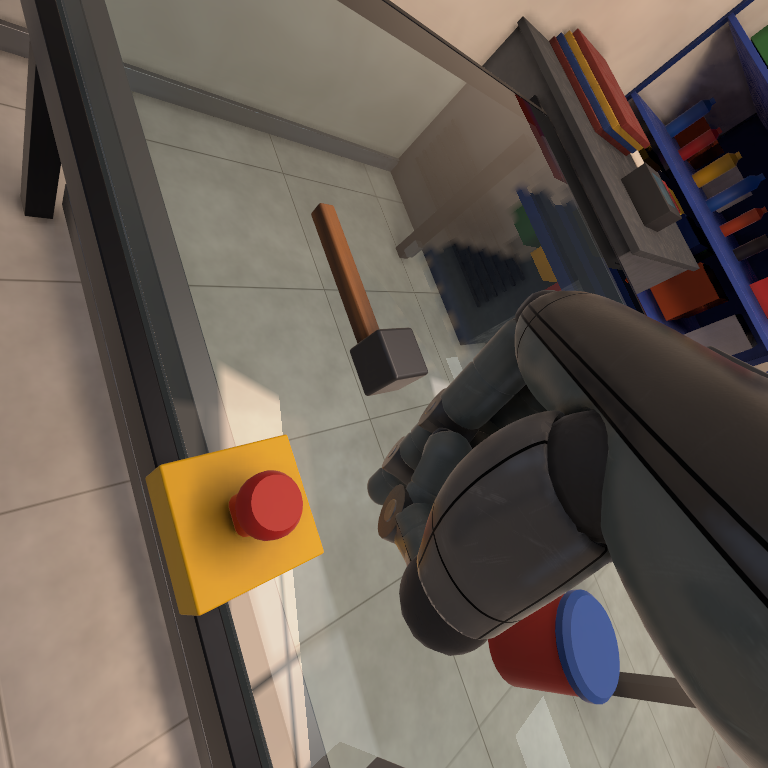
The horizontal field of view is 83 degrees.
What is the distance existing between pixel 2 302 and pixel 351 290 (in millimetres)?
989

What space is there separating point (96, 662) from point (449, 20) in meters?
2.29

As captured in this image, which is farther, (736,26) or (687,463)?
(736,26)

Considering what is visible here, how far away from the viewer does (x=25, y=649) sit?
0.84m

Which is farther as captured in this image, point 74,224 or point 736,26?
point 736,26

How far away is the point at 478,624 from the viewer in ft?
0.32

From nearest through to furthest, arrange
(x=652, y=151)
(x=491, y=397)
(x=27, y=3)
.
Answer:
(x=491, y=397), (x=27, y=3), (x=652, y=151)

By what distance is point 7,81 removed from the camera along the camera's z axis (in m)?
1.22

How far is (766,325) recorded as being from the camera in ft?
7.87

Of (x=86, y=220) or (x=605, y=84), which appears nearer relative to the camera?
(x=86, y=220)

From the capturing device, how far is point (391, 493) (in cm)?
16.1

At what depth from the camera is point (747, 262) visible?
3.29 m

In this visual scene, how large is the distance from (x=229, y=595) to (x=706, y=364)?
333 mm

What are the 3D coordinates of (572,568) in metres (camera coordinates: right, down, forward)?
(0.037, 0.036, 0.084)

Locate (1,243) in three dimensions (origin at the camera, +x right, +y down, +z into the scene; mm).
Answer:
(-947, -348, 1065)

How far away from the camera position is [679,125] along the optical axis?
2.73 m

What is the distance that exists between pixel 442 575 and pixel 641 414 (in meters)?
0.06

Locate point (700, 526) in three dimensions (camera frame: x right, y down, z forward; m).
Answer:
(0.042, 0.019, 0.057)

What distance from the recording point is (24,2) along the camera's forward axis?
47.3cm

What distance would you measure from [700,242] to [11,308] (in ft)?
11.11

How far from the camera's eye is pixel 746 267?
3033 millimetres

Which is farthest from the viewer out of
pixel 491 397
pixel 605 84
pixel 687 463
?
pixel 605 84

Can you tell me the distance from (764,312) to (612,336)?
3.23 m
